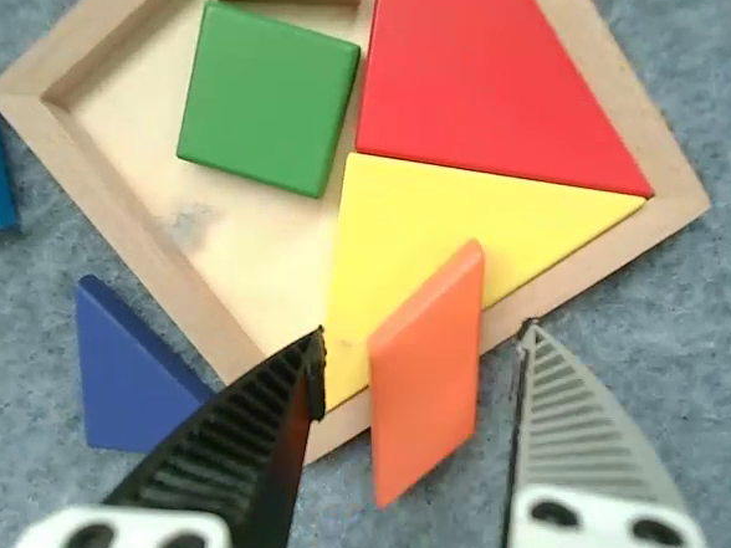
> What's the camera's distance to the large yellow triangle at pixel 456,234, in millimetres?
about 131 mm
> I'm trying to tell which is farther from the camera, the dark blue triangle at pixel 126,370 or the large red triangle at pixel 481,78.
the dark blue triangle
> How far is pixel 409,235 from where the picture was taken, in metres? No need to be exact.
about 0.13 m
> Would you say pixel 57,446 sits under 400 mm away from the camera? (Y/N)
Y
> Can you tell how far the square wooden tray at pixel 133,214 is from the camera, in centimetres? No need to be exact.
about 14 cm
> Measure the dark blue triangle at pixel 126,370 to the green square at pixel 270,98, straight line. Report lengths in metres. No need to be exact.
about 0.08 m
